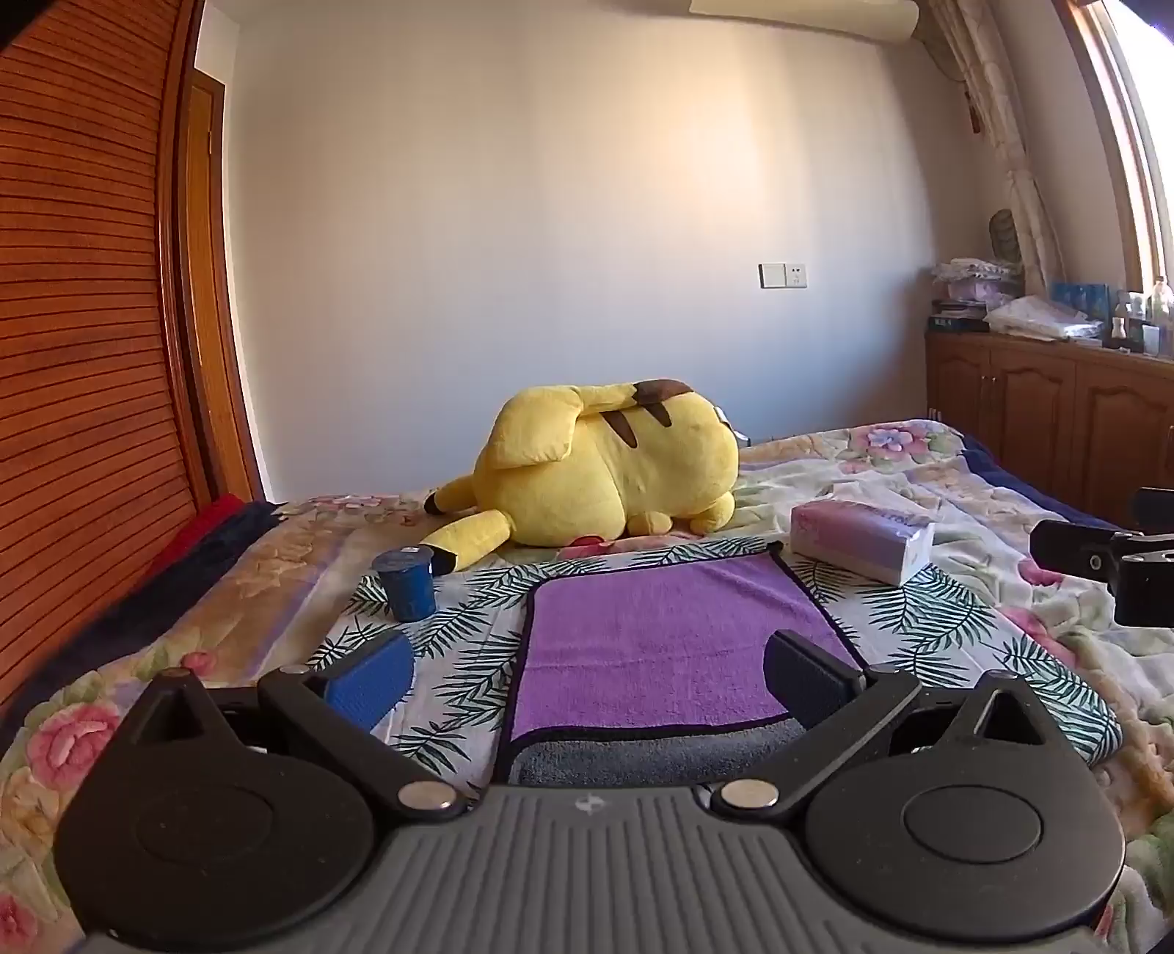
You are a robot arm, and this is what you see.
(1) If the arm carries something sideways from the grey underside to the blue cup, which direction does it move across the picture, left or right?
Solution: Left.
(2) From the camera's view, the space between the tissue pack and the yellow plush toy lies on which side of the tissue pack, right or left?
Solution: Left.
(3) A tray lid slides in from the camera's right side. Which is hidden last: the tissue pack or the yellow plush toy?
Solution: The yellow plush toy.
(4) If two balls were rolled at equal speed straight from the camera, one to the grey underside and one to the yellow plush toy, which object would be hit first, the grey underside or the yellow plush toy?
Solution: The grey underside.
